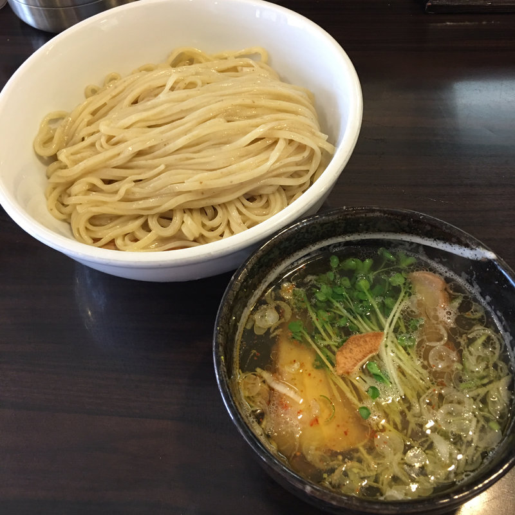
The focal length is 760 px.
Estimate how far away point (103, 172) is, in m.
0.459
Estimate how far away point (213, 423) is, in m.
0.405
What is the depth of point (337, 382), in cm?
38.0
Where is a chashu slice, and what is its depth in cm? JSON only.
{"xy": [309, 405], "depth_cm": 37.5}
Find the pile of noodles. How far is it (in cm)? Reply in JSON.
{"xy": [181, 150], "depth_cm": 45.8}
